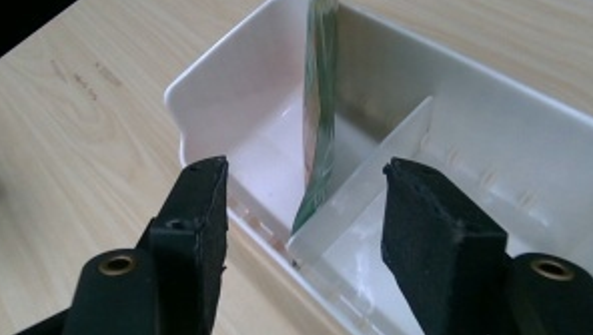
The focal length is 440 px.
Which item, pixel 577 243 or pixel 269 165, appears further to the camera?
pixel 269 165

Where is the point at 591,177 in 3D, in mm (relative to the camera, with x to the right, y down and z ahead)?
(146, 5, 227)

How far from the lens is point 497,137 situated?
25.7 centimetres

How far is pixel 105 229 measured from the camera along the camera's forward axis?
336 millimetres

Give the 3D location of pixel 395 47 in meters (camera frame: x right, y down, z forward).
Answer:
(0.060, -0.074, 0.271)

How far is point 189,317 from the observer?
0.239ft

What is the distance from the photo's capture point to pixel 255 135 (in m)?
0.35

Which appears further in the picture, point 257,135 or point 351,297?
point 257,135

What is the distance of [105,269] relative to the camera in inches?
2.57

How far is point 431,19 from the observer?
377 mm

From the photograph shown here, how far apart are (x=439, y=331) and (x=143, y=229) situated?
290 mm

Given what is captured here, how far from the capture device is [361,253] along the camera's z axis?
0.29 metres

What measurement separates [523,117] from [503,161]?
0.128 ft

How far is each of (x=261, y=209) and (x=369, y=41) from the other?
138mm

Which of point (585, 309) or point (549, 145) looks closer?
point (585, 309)

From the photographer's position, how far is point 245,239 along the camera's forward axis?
0.31 metres

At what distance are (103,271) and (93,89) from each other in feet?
1.32
